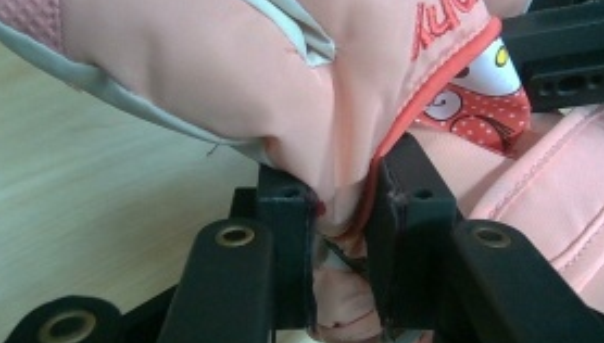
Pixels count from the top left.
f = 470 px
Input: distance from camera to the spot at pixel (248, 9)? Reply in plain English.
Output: Roughly 0.076 m.
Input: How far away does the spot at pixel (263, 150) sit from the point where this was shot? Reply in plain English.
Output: Roughly 0.088 m from the viewpoint.
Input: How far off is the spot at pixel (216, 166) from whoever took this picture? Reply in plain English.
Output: Looks like 0.255 m.
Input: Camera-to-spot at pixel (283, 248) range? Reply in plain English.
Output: I'd estimate 0.083 m.
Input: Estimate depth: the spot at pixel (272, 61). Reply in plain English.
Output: Approximately 0.079 m.
